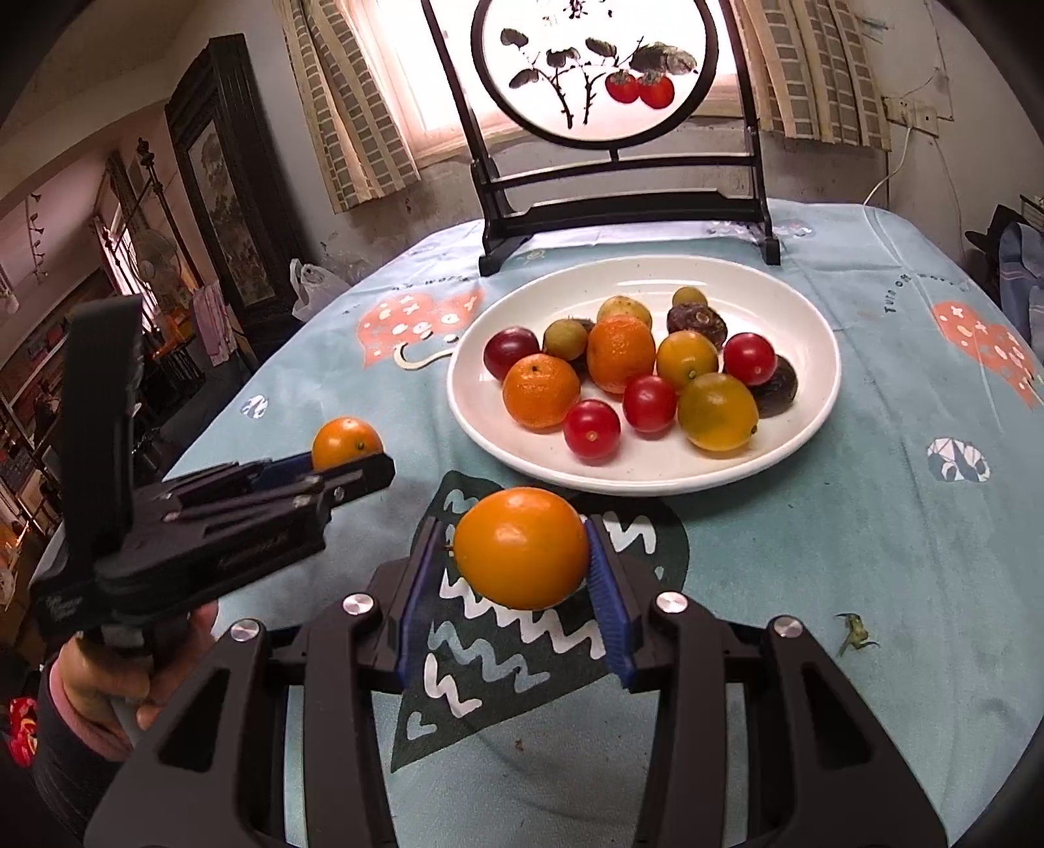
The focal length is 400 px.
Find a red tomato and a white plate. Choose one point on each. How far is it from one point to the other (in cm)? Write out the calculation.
Red tomato: pixel (650, 398), depth ≈ 19.5 cm
White plate: pixel (752, 301), depth ≈ 26.0 cm
Gap across the image ≈ 14.0 cm
Depth gap = 26.0 - 19.5 = 6.5 cm
Total distance = √(gap across the image² + depth gap²) = √(14.0² + 6.5²) = 15.4 cm
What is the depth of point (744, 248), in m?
0.38
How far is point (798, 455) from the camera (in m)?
0.17
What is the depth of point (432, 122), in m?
1.04
